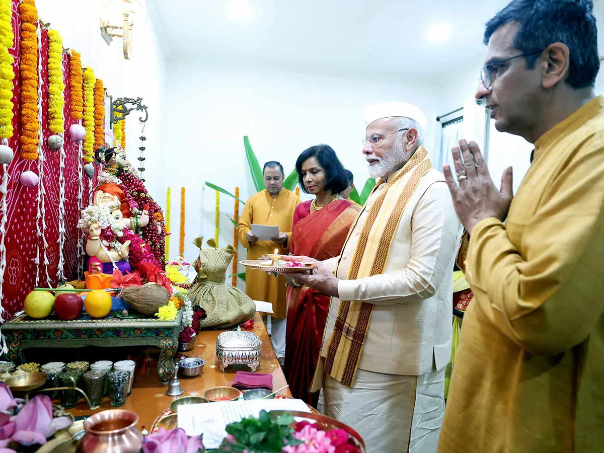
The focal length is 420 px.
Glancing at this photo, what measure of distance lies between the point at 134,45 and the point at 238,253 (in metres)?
2.96

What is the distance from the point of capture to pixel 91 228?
158cm

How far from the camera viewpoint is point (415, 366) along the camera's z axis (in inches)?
61.7

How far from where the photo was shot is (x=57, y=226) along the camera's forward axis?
1700 millimetres

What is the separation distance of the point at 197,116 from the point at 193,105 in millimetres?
143

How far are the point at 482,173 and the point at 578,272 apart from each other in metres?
0.31

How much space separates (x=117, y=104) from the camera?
7.99ft

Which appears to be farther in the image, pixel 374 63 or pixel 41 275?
pixel 374 63

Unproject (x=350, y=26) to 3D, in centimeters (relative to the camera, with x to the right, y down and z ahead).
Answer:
(51, -211, 438)

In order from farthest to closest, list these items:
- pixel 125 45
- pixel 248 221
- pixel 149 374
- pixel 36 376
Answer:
1. pixel 248 221
2. pixel 125 45
3. pixel 149 374
4. pixel 36 376

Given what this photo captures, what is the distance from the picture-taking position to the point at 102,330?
1329mm

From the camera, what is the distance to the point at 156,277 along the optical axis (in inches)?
65.5

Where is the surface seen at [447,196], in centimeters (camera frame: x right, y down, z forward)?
(55, -11, 159)

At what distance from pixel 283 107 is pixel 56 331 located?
15.6 ft

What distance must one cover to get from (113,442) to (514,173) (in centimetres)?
478

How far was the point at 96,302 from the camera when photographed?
4.45 ft

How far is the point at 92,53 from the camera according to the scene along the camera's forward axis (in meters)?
2.18

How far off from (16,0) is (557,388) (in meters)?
1.80

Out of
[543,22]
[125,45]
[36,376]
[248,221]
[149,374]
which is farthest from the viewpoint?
[248,221]

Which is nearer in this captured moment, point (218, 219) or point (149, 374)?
point (149, 374)

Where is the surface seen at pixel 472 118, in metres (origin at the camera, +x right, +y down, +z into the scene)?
(2.10, -1.33, 5.11)

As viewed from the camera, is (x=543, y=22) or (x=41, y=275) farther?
(x=41, y=275)

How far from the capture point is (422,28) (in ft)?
14.4
